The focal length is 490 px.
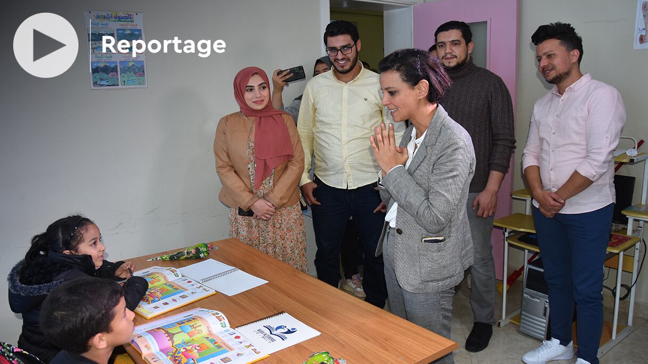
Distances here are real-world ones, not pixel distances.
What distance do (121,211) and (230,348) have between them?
1.96 m

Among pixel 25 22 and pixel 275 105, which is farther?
pixel 275 105

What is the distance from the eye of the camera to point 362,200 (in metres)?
2.90

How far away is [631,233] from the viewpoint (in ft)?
9.36

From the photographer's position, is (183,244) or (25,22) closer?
(25,22)

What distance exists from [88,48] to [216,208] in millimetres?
1306

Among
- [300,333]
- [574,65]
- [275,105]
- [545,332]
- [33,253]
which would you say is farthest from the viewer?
[275,105]

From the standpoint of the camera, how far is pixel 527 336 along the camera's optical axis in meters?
2.93

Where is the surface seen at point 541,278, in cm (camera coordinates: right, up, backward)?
(127, -56, -284)

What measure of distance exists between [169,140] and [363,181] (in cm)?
132

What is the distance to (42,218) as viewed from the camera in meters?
2.85

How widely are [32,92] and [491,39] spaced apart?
3003 mm

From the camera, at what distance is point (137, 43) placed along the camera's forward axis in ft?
9.92

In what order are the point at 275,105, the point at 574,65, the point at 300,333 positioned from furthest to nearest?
1. the point at 275,105
2. the point at 574,65
3. the point at 300,333

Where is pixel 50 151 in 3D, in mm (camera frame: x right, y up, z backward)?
(-1588, 175, -2824)

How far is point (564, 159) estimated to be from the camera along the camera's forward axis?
2.42 meters

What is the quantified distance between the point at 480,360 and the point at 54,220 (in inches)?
102

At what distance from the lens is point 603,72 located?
312 cm

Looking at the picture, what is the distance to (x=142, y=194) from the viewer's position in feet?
10.4

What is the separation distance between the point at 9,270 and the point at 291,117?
1.84 m

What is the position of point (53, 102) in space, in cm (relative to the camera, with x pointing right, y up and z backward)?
(-156, 46, -281)

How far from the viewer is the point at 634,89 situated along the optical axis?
299cm
